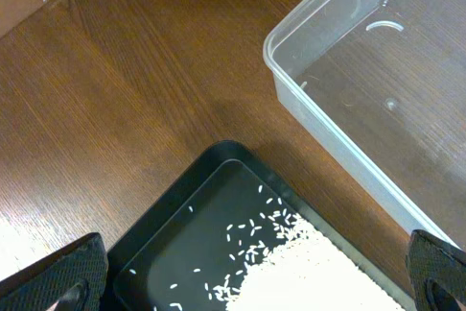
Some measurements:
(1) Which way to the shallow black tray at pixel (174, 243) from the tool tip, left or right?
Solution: left
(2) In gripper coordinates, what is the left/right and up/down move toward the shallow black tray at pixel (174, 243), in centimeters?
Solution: left: 7.9, then down: 14.2
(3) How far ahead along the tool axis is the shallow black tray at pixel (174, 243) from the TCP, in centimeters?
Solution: 14.5
